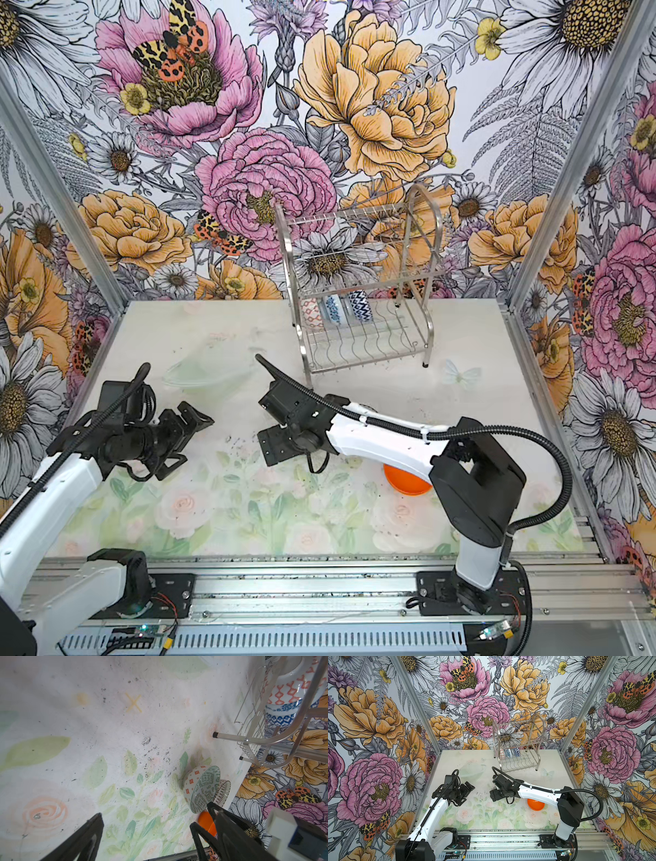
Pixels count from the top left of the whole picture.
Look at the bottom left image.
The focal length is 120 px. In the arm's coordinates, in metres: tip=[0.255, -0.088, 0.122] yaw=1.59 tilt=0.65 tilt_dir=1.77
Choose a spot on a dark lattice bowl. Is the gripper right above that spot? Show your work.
Dark lattice bowl: pixel (224, 791)
Spot straight below the gripper: (114, 767)
Error right in the picture ≈ 0.333 m
Error up in the picture ≈ -0.166 m
Picture right, in the arm's axes = (cos(yaw), sin(yaw)) = (cos(1.59), sin(1.59)) = (-0.019, 1.000)
Picture up, in the arm's axes = (-sin(yaw), cos(yaw)) = (-1.000, -0.019)
Move = error right × picture right + error up × picture up = 0.333 × (-0.019, 1.000) + (-0.166) × (-1.000, -0.019) = (0.160, 0.336) m
Goal = tip + move = (0.255, -0.088) + (0.160, 0.336) = (0.415, 0.248) m
Distance to move = √(0.160² + 0.336²) = 0.372 m
Lined up (within 0.02 m)? 0.372 ≥ 0.02, so no
